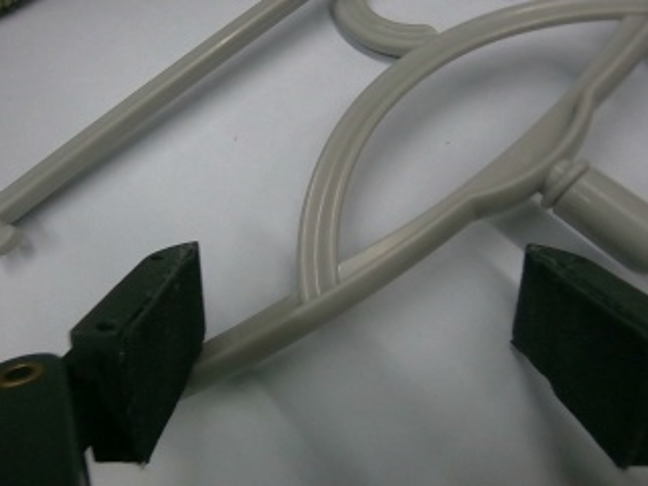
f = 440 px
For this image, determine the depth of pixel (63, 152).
It's about 0.135 m away.

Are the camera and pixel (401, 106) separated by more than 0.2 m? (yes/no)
No.

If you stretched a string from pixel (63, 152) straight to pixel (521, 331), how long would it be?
It comes to 0.138 m.

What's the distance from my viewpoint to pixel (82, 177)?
About 0.137 m.

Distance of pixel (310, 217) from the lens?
I'd estimate 0.105 m.

